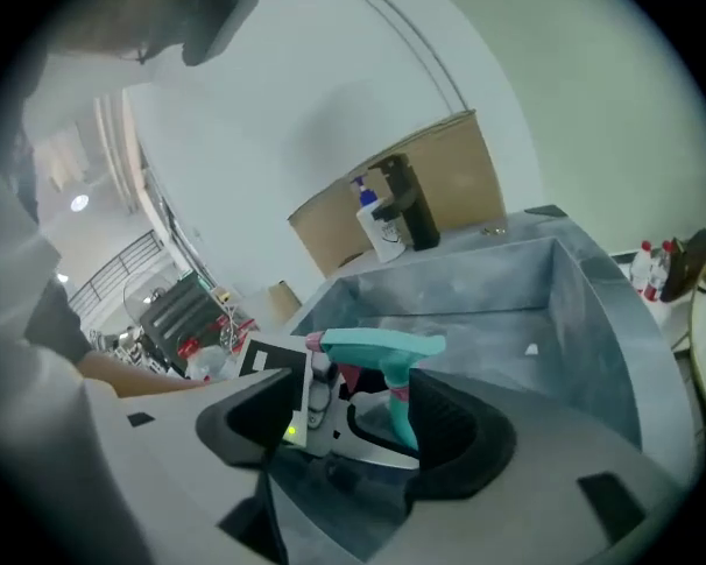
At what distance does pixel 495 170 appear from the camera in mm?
244

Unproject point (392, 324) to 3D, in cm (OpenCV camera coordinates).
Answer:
(9.2, 9.9, 40.7)

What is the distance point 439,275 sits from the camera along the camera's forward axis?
0.295 m

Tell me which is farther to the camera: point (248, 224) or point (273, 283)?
point (273, 283)

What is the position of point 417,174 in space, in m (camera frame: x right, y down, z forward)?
(0.138, -0.231, 0.331)

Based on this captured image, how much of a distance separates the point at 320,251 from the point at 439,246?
44.1 centimetres

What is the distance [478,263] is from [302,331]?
1.123 feet

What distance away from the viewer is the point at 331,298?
408mm

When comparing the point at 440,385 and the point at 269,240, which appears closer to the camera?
the point at 440,385

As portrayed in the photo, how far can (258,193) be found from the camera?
0.628m

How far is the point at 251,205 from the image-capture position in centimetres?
69.6

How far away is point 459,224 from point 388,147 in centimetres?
23.2

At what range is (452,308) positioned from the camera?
32.2cm

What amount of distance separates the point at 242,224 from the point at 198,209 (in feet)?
2.069

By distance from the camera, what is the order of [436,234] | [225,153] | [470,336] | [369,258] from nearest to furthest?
[470,336] < [436,234] < [369,258] < [225,153]

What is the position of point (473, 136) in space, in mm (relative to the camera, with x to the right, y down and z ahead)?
(220, -265, 229)

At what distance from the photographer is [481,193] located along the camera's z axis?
0.936 ft

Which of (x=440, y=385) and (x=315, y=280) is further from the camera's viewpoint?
(x=315, y=280)

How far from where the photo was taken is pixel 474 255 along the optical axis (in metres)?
0.242

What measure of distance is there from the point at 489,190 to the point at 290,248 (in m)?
0.716

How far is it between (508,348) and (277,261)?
0.923 metres

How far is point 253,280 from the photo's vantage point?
118.8cm

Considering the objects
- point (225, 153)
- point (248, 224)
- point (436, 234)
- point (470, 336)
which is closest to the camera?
point (470, 336)
